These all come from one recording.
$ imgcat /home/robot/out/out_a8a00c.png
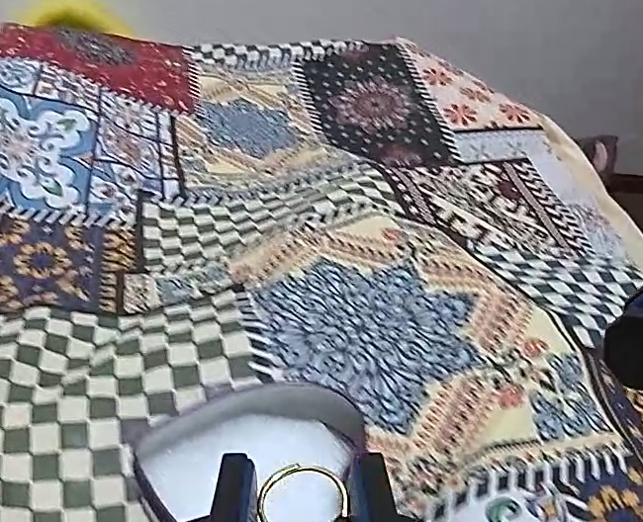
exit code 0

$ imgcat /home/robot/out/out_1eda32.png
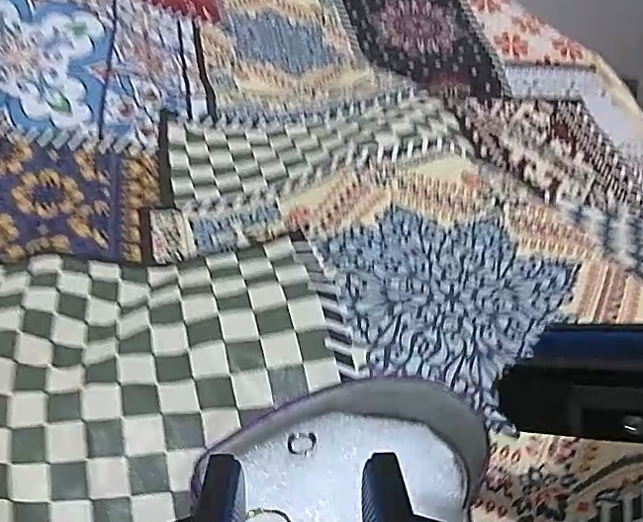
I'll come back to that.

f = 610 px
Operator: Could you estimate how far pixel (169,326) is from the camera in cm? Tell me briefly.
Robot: Somewhere near 24.8cm.
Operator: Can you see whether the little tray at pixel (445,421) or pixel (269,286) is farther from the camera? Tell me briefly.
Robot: Probably pixel (269,286).
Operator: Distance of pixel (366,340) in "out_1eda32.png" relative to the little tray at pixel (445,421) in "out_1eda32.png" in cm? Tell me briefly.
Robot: That's roughly 5.8cm.
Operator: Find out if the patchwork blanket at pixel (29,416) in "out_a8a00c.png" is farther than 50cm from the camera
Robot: no
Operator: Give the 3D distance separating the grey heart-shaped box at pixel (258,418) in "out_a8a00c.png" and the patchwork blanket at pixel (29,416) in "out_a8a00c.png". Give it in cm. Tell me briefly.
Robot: Close to 11.4cm.
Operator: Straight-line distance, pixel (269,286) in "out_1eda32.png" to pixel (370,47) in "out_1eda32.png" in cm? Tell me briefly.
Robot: Approximately 42.5cm.
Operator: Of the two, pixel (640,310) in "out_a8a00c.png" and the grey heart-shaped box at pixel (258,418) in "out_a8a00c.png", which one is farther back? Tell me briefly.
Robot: The grey heart-shaped box at pixel (258,418) in "out_a8a00c.png", it's more distant.
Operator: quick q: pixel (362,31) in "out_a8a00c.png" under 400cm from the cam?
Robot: yes
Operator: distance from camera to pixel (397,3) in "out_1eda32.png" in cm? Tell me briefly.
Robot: It's about 64.9cm away.
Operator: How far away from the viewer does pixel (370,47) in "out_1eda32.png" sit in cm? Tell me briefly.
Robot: Depth: 61.3cm.
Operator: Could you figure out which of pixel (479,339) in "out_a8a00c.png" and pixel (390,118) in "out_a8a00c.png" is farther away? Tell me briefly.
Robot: Pixel (390,118) in "out_a8a00c.png" is further away.
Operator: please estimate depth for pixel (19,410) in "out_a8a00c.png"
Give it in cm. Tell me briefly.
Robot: 26.5cm.
